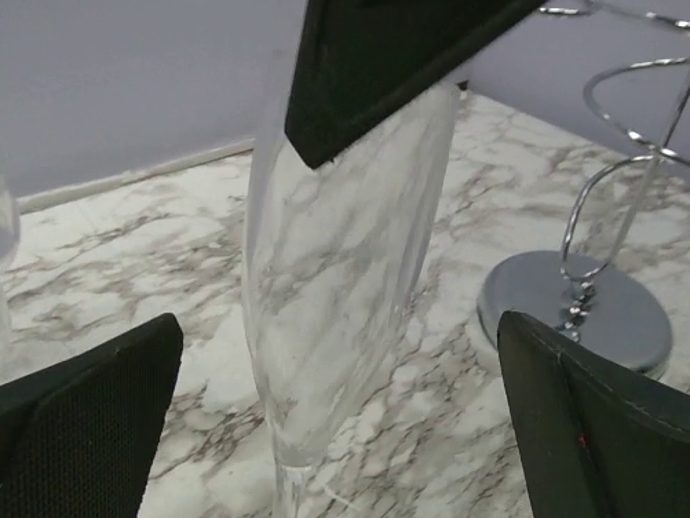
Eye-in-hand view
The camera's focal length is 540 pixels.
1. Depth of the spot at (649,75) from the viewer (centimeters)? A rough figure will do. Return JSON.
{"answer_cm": 66}
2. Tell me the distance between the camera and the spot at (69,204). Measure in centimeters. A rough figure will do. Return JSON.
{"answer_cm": 53}
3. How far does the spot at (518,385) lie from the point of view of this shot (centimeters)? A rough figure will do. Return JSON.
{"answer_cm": 13}
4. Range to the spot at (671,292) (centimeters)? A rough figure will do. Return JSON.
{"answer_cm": 46}
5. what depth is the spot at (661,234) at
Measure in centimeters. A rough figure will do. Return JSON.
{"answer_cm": 53}
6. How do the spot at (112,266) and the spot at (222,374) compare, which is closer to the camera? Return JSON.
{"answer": "spot at (222,374)"}
